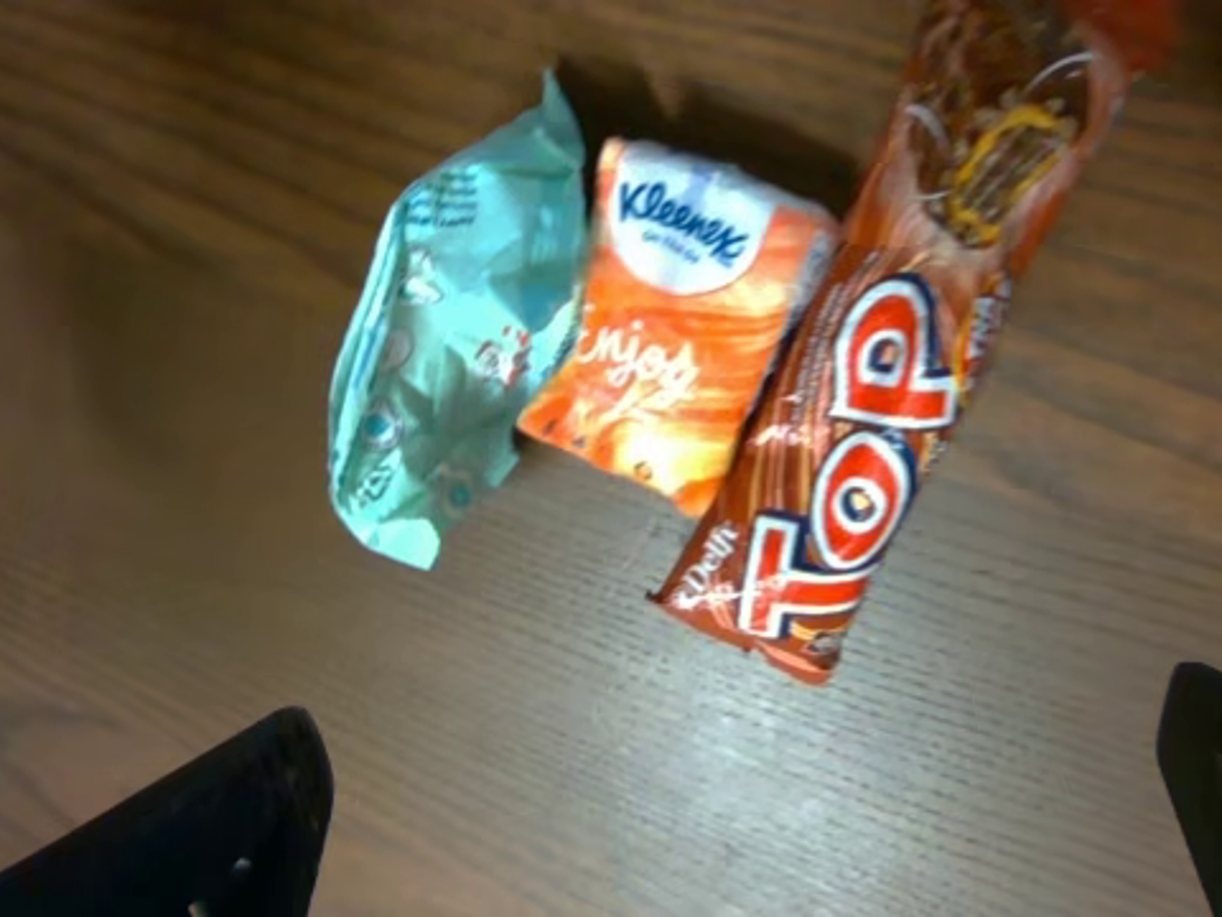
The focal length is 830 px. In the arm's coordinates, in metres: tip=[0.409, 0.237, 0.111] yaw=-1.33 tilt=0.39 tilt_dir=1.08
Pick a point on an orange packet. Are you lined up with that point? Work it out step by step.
Orange packet: pixel (711, 245)
Where the gripper would land: (846, 544)
Offset right in the picture ≈ -0.029 m
Offset up in the picture ≈ 0.065 m
Picture right, in the arm's axes = (cos(yaw), sin(yaw)) = (cos(-1.33), sin(-1.33)) = (0.238, -0.971)
Picture up, in the arm's axes = (-sin(yaw), cos(yaw)) = (0.971, 0.238)
Move = offset right * picture right + offset up * picture up = -0.029 * (0.238, -0.971) + 0.065 * (0.971, 0.238) = (0.056, 0.044) m
New position = tip + move = (0.409, 0.237) + (0.056, 0.044) = (0.465, 0.281) m
Length of the move = sqrt(0.056^2 + 0.044^2) = 0.071 m
Lined up (within 0.02 m)? 0.071 >= 0.02, so no
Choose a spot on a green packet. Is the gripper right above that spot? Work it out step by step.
Green packet: pixel (456, 345)
Where the gripper would land: (846, 544)
Offset right in the picture ≈ -0.088 m
Offset up in the picture ≈ 0.043 m
Picture right, in the arm's axes = (cos(yaw), sin(yaw)) = (cos(-1.33), sin(-1.33)) = (0.238, -0.971)
Picture up, in the arm's axes = (-sin(yaw), cos(yaw)) = (0.971, 0.238)
Move = offset right * picture right + offset up * picture up = -0.088 * (0.238, -0.971) + 0.043 * (0.971, 0.238) = (0.021, 0.096) m
New position = tip + move = (0.409, 0.237) + (0.021, 0.096) = (0.430, 0.333) m
Length of the move = sqrt(0.021^2 + 0.096^2) = 0.098 m
Lined up (within 0.02 m)? 0.098 >= 0.02, so no
